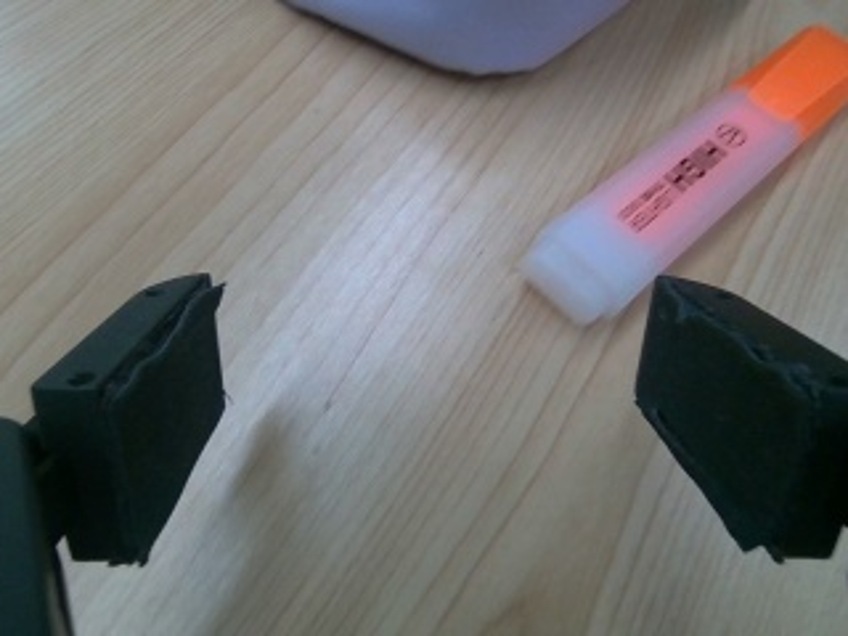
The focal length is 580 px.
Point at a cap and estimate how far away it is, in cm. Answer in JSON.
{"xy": [814, 72], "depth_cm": 15.5}
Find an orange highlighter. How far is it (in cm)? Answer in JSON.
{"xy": [626, 231], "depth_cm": 13.0}
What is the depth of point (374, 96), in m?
0.16
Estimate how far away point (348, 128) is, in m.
0.16
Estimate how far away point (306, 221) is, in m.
0.15
